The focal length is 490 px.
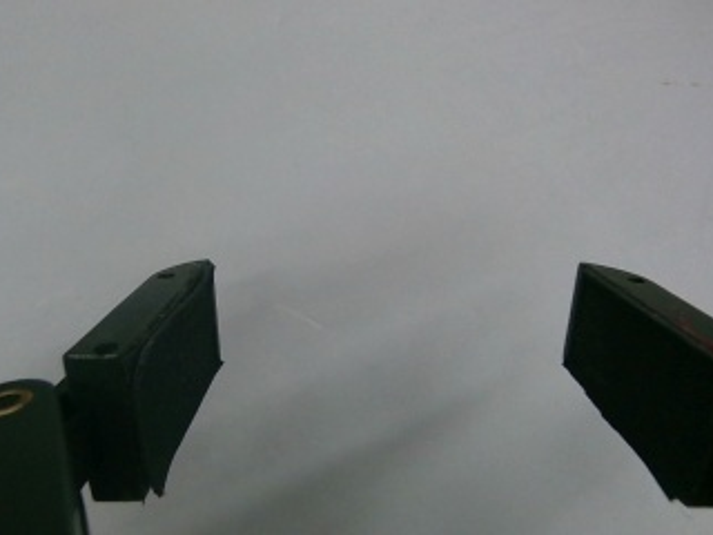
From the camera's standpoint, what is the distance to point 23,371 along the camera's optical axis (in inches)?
4.82

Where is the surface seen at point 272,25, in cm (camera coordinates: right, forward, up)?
(-3.4, 19.6, 9.9)

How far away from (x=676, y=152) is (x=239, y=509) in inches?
7.87

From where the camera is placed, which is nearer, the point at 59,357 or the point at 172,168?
the point at 59,357

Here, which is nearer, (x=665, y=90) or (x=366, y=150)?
(x=366, y=150)

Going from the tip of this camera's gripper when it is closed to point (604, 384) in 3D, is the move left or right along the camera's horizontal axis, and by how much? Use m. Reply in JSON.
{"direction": "right", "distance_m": 0.039}

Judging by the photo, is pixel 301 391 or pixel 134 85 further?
pixel 134 85

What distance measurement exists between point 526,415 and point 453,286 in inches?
1.67

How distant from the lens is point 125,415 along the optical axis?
6.5cm

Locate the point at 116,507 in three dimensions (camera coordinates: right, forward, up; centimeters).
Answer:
(-5.6, 11.1, -5.6)

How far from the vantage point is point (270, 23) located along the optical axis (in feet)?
0.65

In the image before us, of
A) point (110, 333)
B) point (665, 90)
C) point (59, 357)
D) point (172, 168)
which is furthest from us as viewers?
point (665, 90)

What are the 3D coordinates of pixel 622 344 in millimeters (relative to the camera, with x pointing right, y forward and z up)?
(47, 85, -13)

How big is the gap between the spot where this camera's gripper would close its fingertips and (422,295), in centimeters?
3.6

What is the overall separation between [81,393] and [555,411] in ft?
0.39

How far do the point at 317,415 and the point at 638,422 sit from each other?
7.4cm

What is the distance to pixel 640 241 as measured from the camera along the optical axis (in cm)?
16.8

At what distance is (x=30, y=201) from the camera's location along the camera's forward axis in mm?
145

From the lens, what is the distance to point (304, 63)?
0.617 ft

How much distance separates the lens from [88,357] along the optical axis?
63mm

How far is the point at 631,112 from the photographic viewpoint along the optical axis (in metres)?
0.20

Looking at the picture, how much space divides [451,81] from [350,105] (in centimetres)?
4.4

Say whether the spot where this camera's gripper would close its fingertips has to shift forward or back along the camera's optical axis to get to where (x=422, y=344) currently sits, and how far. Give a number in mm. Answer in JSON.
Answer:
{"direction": "forward", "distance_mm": 26}

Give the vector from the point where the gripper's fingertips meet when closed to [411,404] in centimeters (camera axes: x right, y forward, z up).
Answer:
(0.8, 1.8, -3.0)

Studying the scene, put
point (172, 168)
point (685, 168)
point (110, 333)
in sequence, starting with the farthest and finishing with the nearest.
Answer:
point (685, 168) → point (172, 168) → point (110, 333)

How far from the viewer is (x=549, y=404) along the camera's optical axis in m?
0.14

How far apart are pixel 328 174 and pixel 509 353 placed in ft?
0.27
